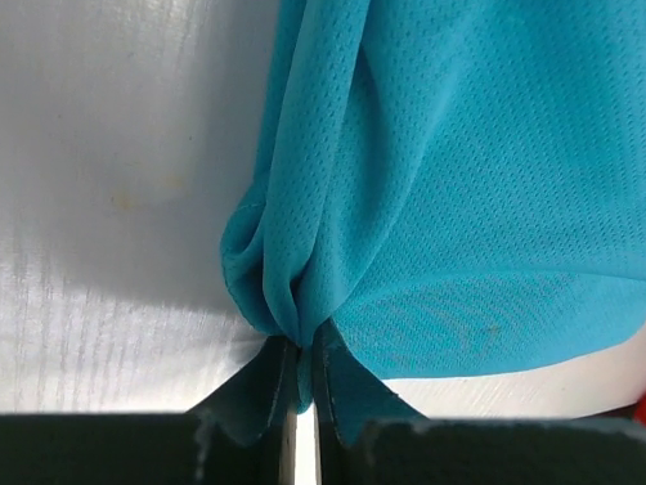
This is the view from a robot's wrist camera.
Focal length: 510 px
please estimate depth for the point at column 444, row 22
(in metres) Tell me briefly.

Roughly 0.107 m.

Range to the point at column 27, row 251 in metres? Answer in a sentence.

I'd estimate 0.099 m.

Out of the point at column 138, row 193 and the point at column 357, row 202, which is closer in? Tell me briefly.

The point at column 138, row 193.

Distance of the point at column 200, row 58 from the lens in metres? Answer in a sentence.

It's about 0.092 m away.

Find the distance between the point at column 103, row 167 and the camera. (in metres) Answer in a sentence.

The point at column 103, row 167 sits about 0.096 m away.

